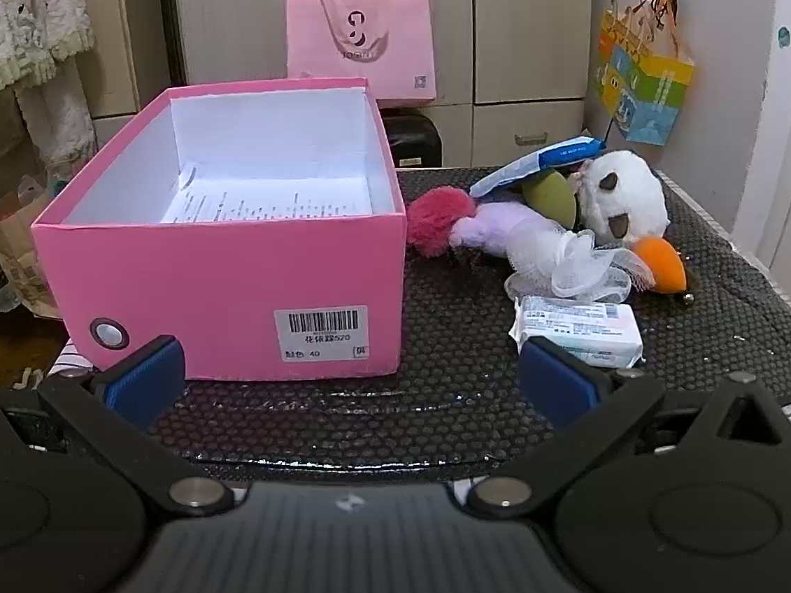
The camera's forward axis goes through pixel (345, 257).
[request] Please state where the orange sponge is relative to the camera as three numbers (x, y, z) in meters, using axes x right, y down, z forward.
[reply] (0.237, 0.025, 0.349)
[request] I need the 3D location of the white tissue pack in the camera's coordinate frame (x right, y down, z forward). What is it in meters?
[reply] (0.160, 0.072, 0.294)
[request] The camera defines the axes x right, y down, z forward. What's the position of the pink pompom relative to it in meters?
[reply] (0.066, -0.001, 0.406)
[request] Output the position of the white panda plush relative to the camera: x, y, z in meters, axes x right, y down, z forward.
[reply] (0.215, -0.024, 0.374)
